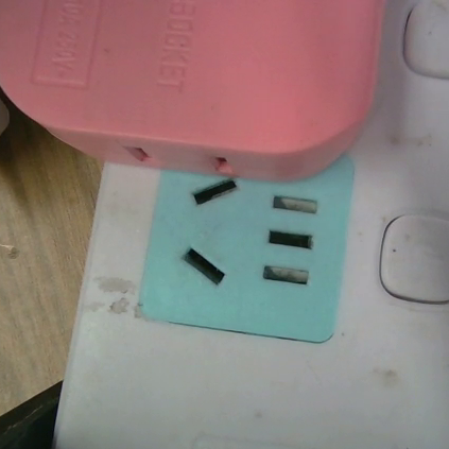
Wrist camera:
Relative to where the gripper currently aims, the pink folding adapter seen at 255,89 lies 0.1 inches left and 2.6 inches up.
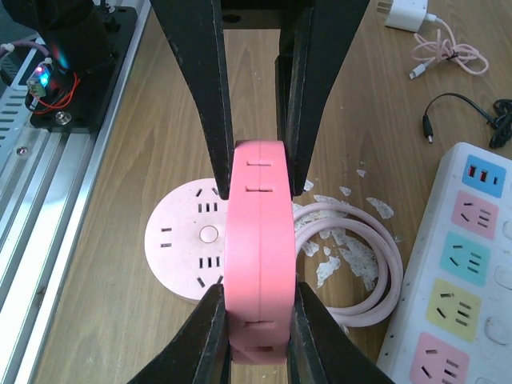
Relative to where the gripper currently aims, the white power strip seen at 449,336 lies 5.2 inches right and 4.4 inches down.
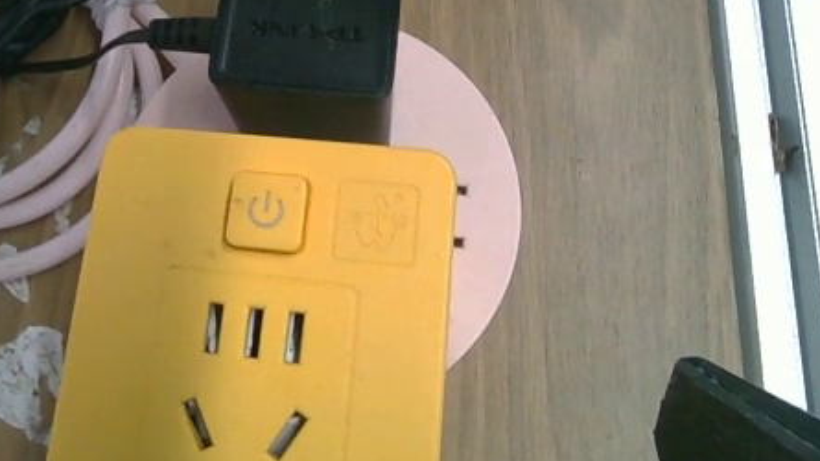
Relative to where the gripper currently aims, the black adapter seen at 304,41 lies 0.1 inches left and 1.2 inches up.
